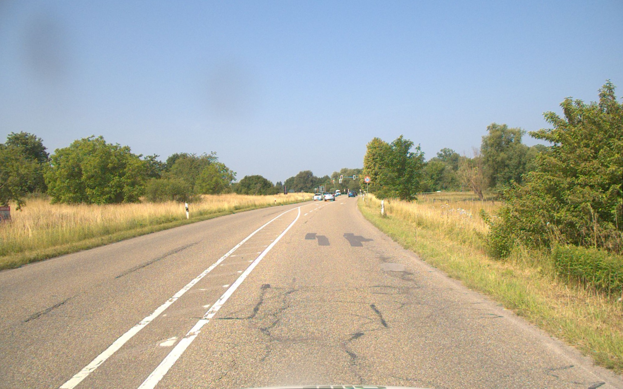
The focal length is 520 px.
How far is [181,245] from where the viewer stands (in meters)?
15.1

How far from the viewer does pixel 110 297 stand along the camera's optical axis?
763 cm

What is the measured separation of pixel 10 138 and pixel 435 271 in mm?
80477

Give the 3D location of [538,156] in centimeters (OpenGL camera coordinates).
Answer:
(447, 68, -1058)

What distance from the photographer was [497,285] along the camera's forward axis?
8.10m

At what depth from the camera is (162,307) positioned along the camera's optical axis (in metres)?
6.95

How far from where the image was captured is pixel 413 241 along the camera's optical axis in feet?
50.0

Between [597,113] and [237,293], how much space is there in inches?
307

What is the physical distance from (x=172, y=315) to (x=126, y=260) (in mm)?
5813

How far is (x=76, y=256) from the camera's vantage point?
12743 millimetres

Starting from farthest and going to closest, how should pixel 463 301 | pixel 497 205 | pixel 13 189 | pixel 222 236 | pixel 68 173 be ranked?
pixel 68 173 → pixel 13 189 → pixel 222 236 → pixel 497 205 → pixel 463 301

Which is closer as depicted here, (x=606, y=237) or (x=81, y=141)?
(x=606, y=237)

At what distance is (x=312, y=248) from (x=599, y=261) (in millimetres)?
7552

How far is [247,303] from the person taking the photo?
285 inches

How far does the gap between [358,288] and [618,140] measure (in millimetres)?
6253

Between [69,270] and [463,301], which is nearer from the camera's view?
[463,301]

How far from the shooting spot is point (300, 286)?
8.72 metres

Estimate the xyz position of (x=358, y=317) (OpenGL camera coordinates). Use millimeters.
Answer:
(516, -1483, -6466)

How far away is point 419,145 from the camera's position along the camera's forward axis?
4823 centimetres

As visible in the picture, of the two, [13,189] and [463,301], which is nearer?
[463,301]

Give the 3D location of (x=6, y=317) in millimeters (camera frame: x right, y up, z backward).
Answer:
(-3783, -1470, -6395)

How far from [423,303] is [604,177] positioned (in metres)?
5.13

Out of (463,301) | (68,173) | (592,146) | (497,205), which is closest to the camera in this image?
(463,301)
